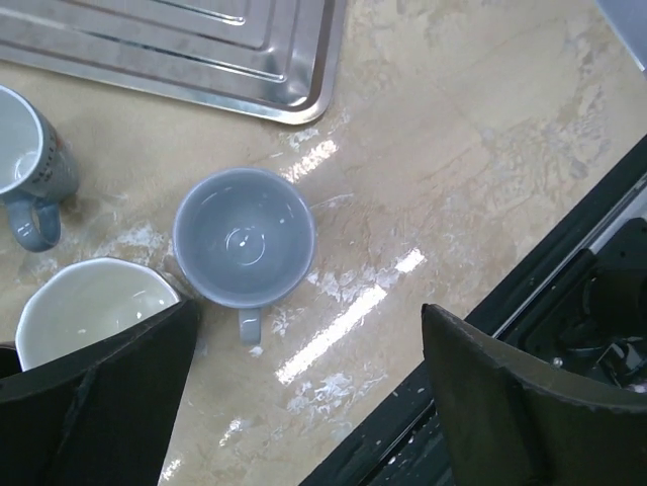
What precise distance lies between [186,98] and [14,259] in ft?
0.594

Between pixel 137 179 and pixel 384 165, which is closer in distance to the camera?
pixel 137 179

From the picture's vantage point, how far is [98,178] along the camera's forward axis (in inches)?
12.30

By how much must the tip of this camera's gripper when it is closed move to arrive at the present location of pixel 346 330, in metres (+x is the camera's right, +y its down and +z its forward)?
(0.022, 0.049, 0.197)

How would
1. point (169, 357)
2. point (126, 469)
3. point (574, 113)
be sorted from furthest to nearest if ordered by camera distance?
point (574, 113)
point (169, 357)
point (126, 469)

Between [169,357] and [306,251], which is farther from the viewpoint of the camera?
[306,251]

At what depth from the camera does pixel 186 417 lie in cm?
31.1

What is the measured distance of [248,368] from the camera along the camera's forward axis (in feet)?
1.064

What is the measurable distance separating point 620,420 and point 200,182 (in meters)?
0.226

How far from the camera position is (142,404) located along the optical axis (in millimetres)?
103

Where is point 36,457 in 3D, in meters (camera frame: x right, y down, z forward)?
(-0.050, 0.036, 0.067)

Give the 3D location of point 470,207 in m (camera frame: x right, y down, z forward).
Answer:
(0.137, -0.038, 0.383)

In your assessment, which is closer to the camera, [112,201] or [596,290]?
[112,201]

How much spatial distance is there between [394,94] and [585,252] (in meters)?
0.253

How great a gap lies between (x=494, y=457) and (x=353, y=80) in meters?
0.347

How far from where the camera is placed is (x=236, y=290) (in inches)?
9.94

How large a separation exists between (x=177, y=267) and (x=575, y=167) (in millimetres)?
409

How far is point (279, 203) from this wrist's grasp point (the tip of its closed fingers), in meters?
0.131

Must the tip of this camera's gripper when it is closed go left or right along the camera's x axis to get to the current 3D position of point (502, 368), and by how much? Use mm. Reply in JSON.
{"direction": "right", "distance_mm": 46}

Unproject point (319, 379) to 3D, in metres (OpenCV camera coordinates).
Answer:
(-0.009, 0.113, 0.336)

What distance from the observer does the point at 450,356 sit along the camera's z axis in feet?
0.373

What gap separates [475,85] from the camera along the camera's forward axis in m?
0.397

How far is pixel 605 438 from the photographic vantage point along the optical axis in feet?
0.169

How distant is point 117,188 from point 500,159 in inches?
13.96

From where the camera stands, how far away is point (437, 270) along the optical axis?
0.369 meters

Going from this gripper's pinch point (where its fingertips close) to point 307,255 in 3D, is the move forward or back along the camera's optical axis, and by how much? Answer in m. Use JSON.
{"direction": "forward", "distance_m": 0.099}

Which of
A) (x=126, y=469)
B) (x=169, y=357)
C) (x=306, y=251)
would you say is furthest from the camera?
(x=306, y=251)
